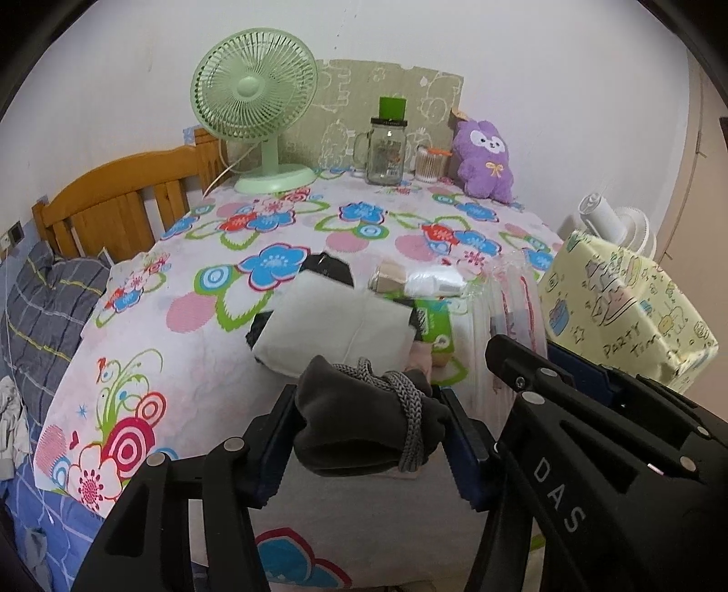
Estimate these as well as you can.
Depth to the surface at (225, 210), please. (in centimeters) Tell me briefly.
Approximately 40.7 centimetres.
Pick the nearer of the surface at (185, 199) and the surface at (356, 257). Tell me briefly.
The nearer one is the surface at (356, 257).
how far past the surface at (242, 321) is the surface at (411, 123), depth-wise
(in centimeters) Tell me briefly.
It's 31.4 centimetres farther away.
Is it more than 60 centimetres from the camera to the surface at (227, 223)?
No.
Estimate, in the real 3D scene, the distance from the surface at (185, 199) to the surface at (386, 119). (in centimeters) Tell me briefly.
I'd say 55.7 centimetres.
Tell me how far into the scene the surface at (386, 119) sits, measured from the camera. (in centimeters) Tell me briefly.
The depth is 42.9 centimetres.
